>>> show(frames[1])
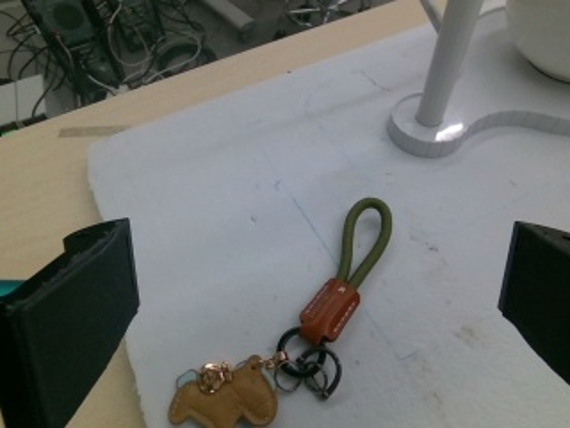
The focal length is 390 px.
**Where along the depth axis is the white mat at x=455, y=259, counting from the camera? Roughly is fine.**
About 0.25m

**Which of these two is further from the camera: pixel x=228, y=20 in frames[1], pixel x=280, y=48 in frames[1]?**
Pixel x=228, y=20 in frames[1]

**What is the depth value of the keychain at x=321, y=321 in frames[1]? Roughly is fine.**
About 0.21m

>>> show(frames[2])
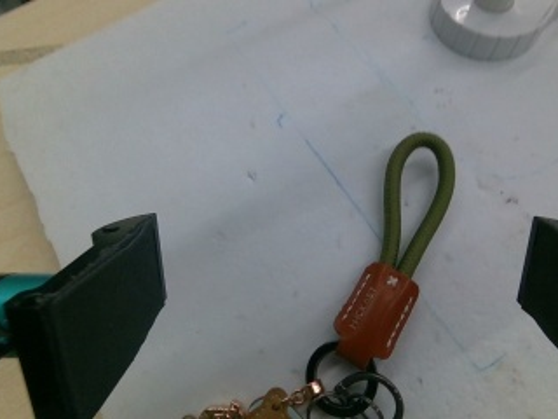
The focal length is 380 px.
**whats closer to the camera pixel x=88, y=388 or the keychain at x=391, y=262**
Pixel x=88, y=388

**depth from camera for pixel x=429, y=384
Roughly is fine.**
About 0.14m

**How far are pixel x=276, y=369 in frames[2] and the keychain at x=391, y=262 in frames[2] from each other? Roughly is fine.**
About 0.06m

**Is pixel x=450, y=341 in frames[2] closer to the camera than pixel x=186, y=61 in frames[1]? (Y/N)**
Y

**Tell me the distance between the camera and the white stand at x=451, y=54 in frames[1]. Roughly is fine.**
About 0.25m

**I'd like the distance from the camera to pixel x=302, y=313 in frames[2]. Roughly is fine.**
About 0.16m

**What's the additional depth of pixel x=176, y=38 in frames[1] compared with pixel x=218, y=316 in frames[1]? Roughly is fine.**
About 1.26m

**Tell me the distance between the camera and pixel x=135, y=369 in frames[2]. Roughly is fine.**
About 0.16m

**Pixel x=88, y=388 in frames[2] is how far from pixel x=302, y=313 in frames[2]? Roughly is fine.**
About 0.11m

